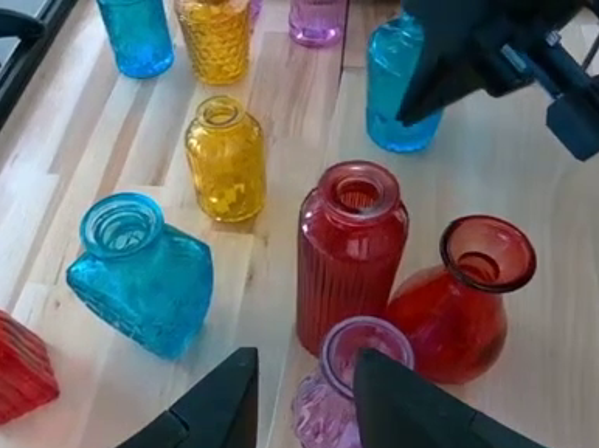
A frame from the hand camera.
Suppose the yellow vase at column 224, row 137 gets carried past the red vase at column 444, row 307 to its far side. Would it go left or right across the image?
Right

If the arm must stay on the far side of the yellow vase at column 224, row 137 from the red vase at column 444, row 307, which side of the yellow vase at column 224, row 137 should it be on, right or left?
Left

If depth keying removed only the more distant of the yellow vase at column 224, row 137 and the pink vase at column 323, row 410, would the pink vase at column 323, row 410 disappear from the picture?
No

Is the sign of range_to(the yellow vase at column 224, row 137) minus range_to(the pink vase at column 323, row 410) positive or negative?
Positive

